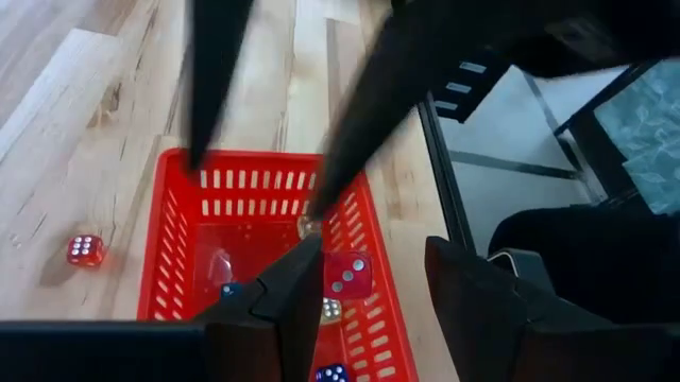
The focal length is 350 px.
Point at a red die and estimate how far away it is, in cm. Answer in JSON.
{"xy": [86, 244], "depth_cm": 18.5}
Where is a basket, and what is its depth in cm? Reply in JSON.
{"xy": [230, 211], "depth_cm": 22.0}
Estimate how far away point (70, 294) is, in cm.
18.2
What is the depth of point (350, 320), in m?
0.20
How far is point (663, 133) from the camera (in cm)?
155.6
